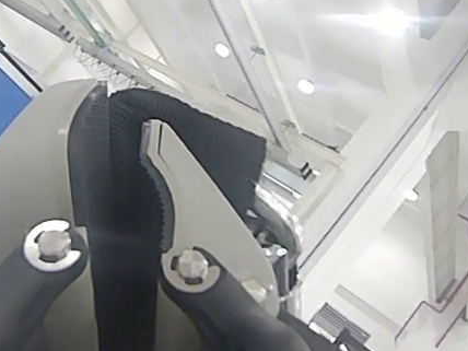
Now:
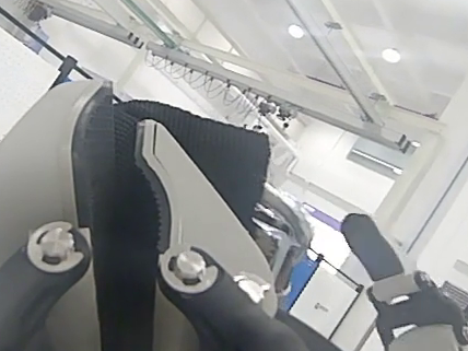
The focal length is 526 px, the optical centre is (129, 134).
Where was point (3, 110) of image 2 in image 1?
out of view
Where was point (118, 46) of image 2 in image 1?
[47, 36]
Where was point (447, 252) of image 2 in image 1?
[331, 276]
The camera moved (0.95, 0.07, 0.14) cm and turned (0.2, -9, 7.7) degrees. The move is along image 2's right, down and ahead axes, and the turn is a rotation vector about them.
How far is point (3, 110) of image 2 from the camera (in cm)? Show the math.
Same point in image 1: out of view, so can't triangulate
Estimated depth ≈ 333.2 cm
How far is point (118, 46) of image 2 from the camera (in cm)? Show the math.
Same point in image 1: (47, 36)
Lens distortion: small
Corrected for the turn = (47, 36) rotated by (-0.2, 9, -7.7) degrees = (118, 45)
Parallax in y = 45 - 46 = -1 px, too small to triangulate
Estimated depth ≈ 832.9 cm
